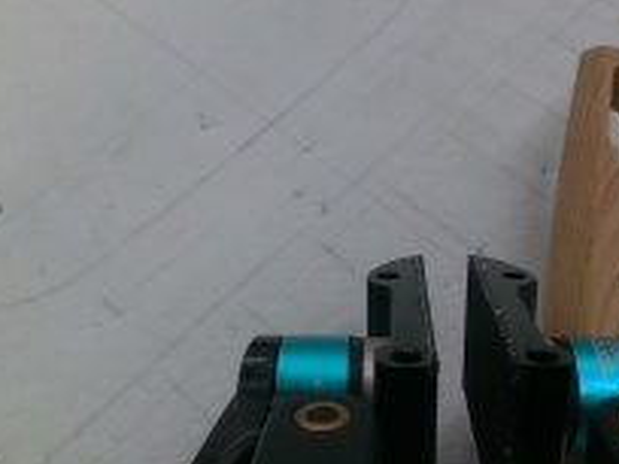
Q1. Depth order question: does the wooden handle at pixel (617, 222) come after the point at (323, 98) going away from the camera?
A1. no

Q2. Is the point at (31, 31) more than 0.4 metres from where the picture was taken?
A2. no

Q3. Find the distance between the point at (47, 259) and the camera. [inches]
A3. The point at (47, 259) sits about 5.7 inches away.

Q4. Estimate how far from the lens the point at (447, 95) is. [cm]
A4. Its depth is about 15.4 centimetres.

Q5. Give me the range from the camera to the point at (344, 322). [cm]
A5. About 12.7 centimetres from the camera.

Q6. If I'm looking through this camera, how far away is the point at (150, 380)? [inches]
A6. That's 5.0 inches.

